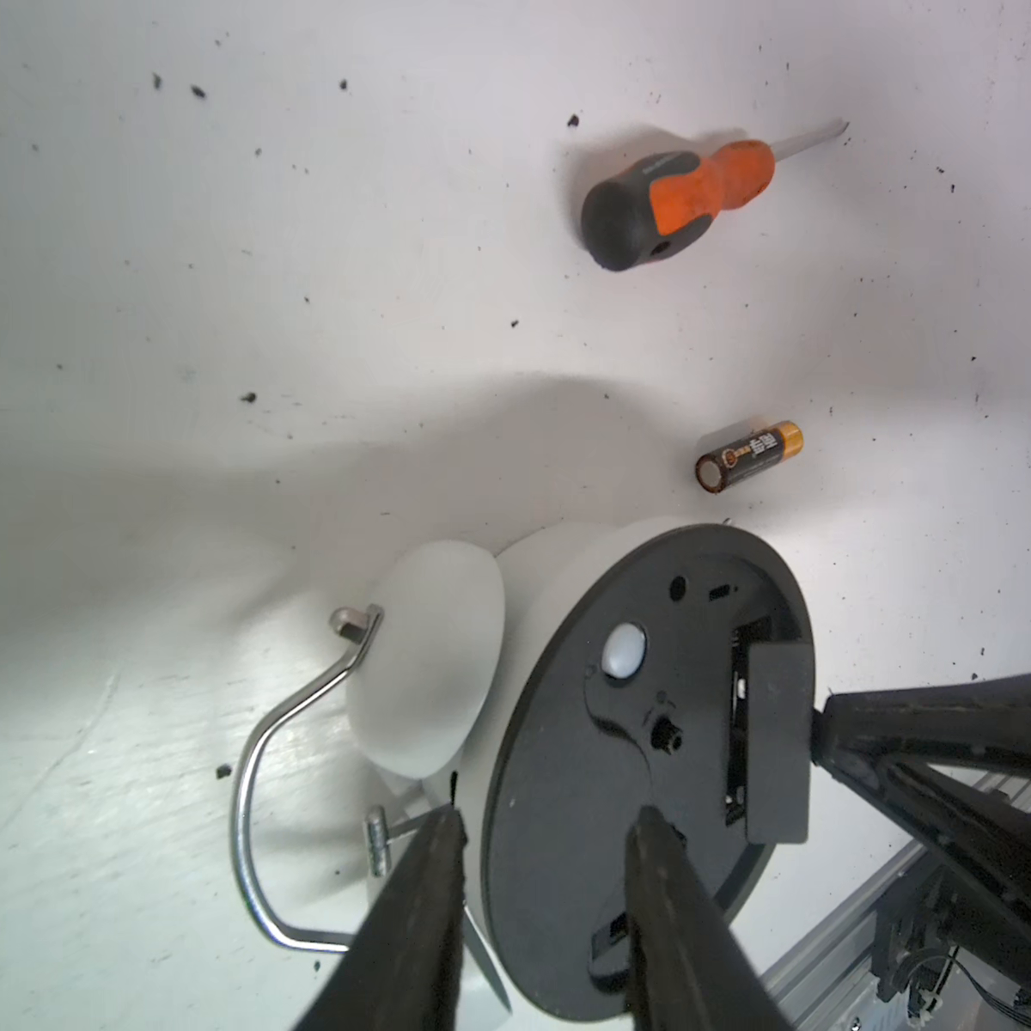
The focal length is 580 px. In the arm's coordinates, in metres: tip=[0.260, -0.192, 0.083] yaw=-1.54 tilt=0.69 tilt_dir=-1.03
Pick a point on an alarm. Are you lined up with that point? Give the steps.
Alarm: pixel (635, 768)
Where the gripper would land if lowered vertically: (487, 775)
Error right in the image: about 0.038 m
Error up in the image: about -0.011 m
Image right, in the arm's axes = (cos(yaw), sin(yaw)) = (cos(-1.54), sin(-1.54)) = (0.031, -1.000)
Image up, in the arm's axes = (-sin(yaw), cos(yaw)) = (1.000, 0.031)
Move = error right * image right + error up * image up = 0.038 * (0.031, -1.000) + (-0.011) * (1.000, 0.031) = (-0.010, -0.038) m
Goal = tip + move = (0.260, -0.192) + (-0.010, -0.038) = (0.250, -0.230) m
Length of the move = sqrt((-0.010)^2 + (-0.038)^2) = 0.039 m
Lined up (within 0.02 m)? 0.039 >= 0.02, so no
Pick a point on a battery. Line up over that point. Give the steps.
Battery: pixel (749, 455)
Where the gripper would land if lowered vertically: (487, 775)
Error right in the image: about 0.135 m
Error up in the image: about 0.050 m
Image right, in the arm's axes = (cos(yaw), sin(yaw)) = (cos(-1.54), sin(-1.54)) = (0.031, -1.000)
Image up, in the arm's axes = (-sin(yaw), cos(yaw)) = (1.000, 0.031)
Move = error right * image right + error up * image up = 0.135 * (0.031, -1.000) + 0.050 * (1.000, 0.031) = (0.054, -0.133) m
Goal = tip + move = (0.260, -0.192) + (0.054, -0.133) = (0.314, -0.325) m
Length of the move = sqrt(0.054^2 + (-0.133)^2) = 0.144 m
Already lined up (within 0.02 m)? 0.144 >= 0.02, so no
